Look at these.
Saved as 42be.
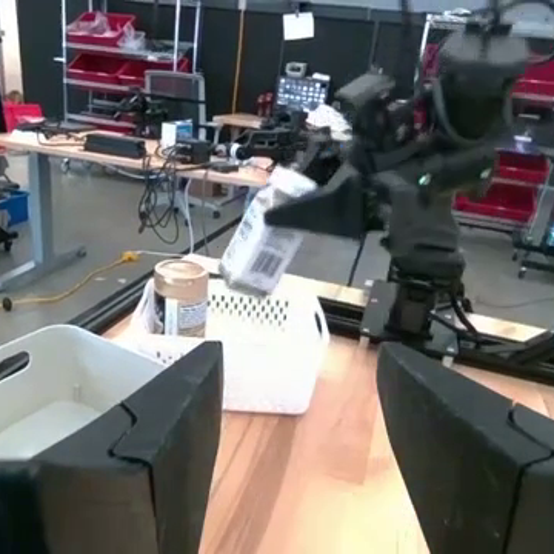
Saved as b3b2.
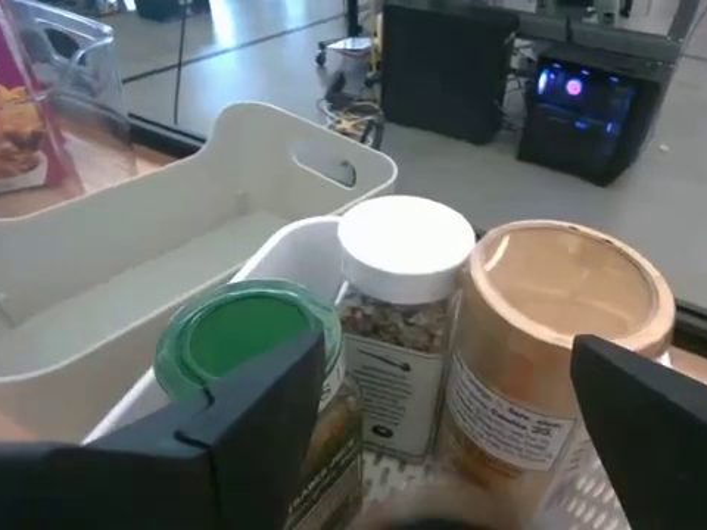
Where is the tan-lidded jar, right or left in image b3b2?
right
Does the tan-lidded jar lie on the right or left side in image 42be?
left
